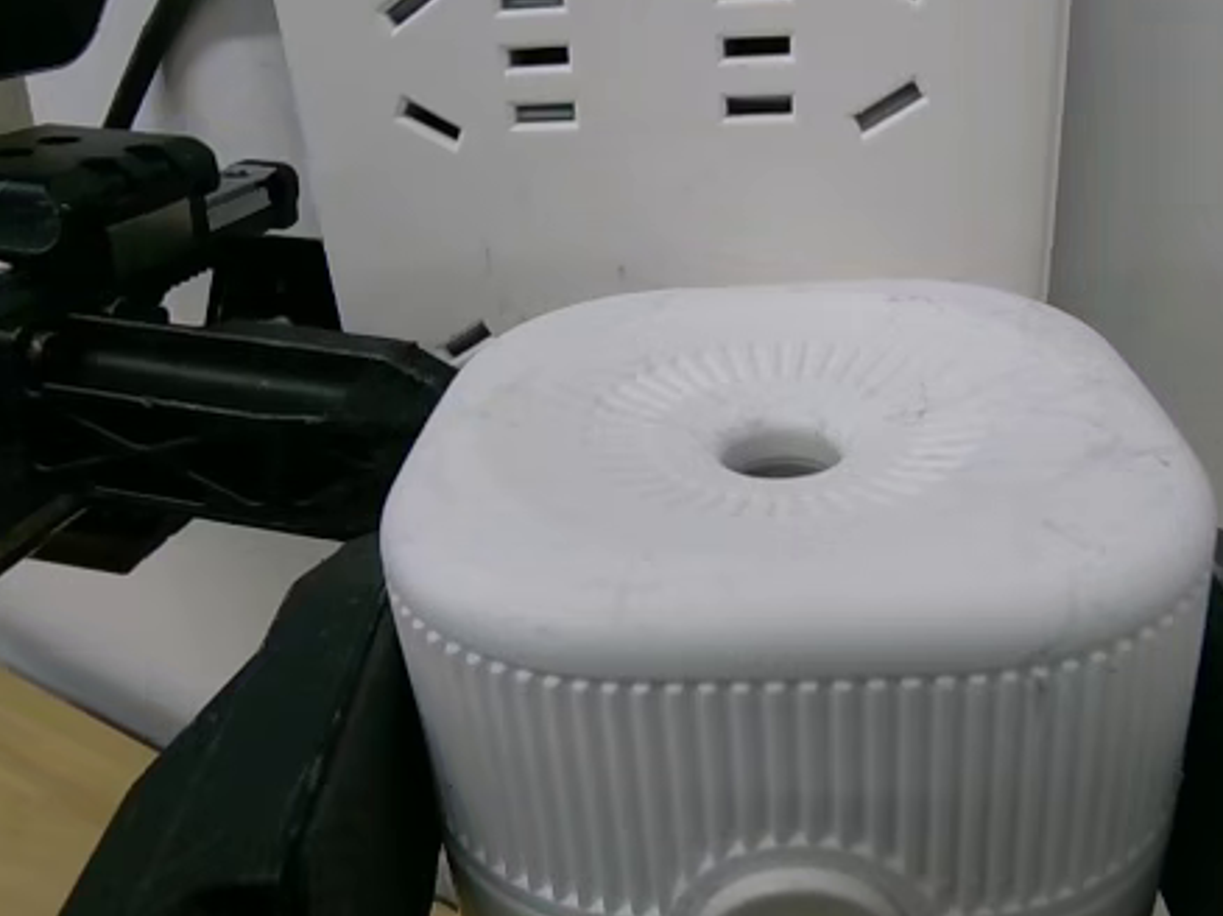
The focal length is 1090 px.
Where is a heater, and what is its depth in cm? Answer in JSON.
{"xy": [794, 680], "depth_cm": 6.1}
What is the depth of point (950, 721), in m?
0.061
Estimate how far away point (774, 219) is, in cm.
11.9
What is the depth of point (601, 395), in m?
0.089
